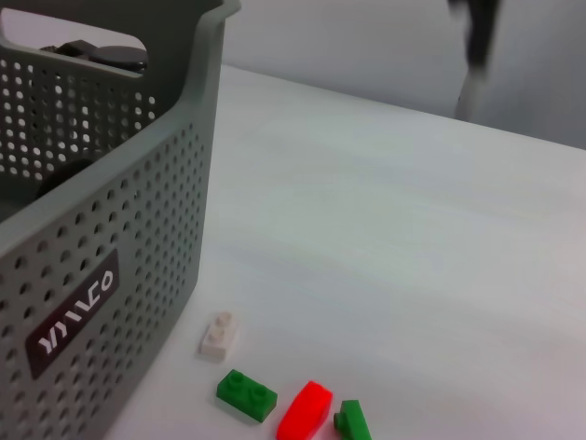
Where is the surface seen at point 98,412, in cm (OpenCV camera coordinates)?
(-8.9, 8.8, 26.0)

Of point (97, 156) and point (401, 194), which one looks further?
point (401, 194)

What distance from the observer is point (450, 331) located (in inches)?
15.72

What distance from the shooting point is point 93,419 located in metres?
0.258

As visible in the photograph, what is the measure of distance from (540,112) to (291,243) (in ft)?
1.642

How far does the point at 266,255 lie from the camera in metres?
0.445

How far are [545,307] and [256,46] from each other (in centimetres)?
55.1

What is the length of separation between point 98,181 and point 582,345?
0.357 metres

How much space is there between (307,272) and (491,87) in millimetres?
488

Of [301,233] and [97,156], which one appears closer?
[97,156]

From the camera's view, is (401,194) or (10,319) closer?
(10,319)

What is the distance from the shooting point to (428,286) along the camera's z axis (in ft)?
1.441

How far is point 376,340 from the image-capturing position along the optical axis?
38.0 centimetres

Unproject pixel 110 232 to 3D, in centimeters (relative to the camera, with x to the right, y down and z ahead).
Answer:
(-7.3, 0.5, 22.7)

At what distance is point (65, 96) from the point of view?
386 millimetres

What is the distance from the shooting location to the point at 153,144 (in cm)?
23.1

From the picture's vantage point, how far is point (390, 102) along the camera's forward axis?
0.817m

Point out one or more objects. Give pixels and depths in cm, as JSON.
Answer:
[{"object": "white block", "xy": [217, 334], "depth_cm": 34.9}]
